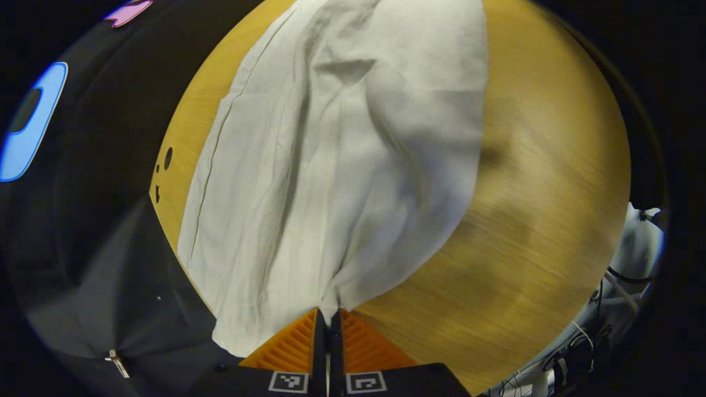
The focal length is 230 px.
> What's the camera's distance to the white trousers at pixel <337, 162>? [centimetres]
13.9 cm
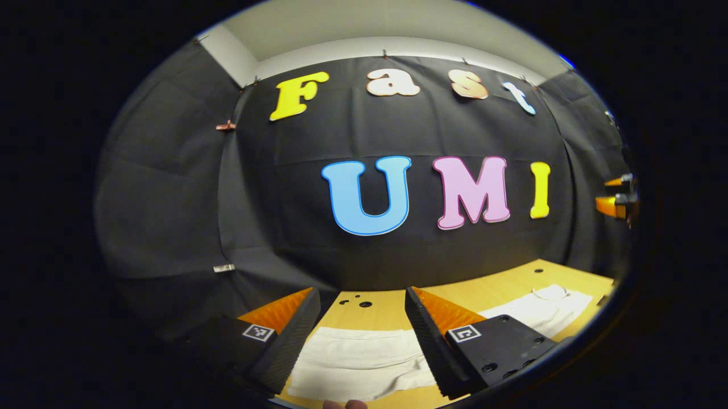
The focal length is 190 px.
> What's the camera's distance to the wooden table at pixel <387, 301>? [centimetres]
67.3 cm
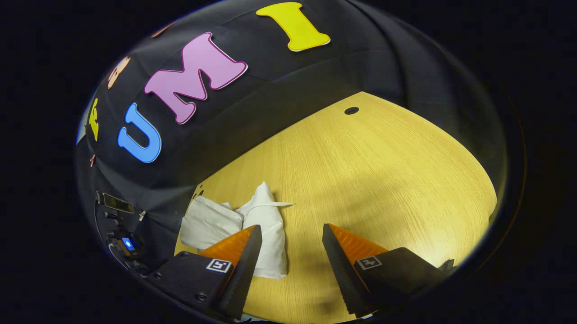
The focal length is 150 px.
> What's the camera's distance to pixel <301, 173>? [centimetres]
39.3 cm
